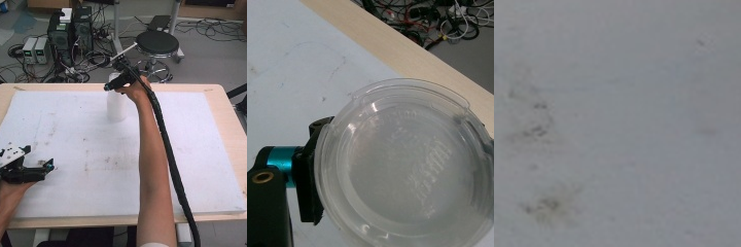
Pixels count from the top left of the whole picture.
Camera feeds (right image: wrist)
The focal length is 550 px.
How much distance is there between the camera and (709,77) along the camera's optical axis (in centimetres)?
23.5

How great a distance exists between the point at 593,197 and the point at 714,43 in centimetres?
11.4

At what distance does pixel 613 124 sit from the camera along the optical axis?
0.684 ft

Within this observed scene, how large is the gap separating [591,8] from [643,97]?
82 mm

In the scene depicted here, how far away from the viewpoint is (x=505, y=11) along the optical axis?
28.5 centimetres

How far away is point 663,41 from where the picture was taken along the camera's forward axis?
0.259 metres

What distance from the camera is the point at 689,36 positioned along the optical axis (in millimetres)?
264

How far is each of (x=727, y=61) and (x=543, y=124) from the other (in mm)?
88

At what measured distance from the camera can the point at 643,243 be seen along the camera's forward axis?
0.525 ft

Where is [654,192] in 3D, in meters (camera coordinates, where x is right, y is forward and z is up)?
(0.012, 0.177, -0.023)

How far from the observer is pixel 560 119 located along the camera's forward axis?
21.1cm

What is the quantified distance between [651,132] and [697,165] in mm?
24

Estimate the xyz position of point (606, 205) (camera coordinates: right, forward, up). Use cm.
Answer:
(-0.3, 17.4, -2.6)

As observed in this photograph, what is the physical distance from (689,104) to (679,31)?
0.061 m

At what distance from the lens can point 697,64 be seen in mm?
242

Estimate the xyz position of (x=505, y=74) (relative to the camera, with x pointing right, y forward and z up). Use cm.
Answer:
(-4.5, 23.8, 2.0)

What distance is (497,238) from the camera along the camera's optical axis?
0.164 meters
